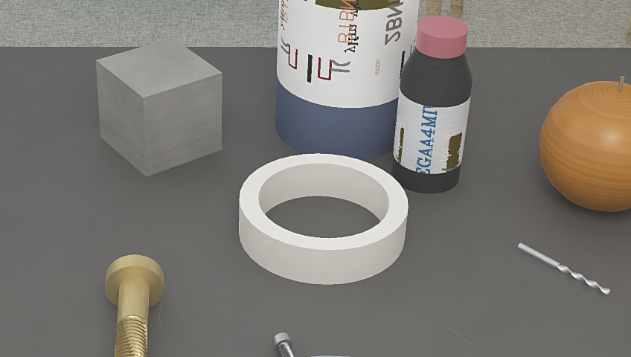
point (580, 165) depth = 688 millimeters
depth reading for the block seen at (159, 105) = 714 millimeters
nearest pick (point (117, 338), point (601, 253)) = point (117, 338)
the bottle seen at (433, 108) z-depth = 700 millimeters
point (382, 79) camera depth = 733 millimeters
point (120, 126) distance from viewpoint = 742 millimeters
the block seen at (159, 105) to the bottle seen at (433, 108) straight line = 165 millimeters
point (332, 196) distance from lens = 726 millimeters
